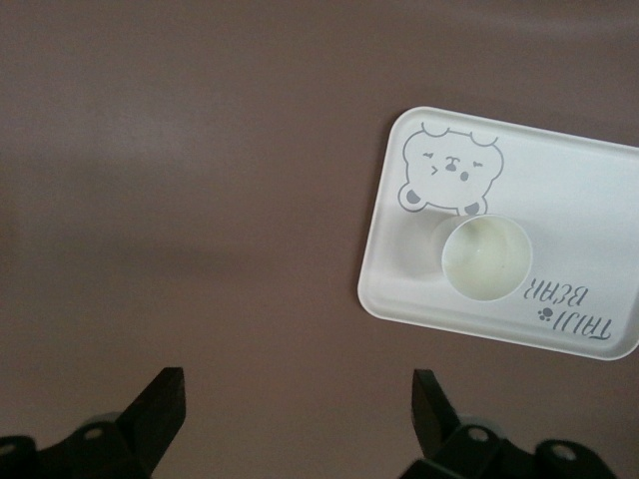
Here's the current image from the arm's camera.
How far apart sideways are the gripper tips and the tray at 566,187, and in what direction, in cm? 26.0 right
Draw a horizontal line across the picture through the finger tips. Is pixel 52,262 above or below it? above
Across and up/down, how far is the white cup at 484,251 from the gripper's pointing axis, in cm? 18.1 right; 3.2 up
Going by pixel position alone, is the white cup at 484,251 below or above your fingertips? above
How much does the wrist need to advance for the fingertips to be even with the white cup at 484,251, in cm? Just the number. 24.7
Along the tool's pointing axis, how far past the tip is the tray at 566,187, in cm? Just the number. 23.9
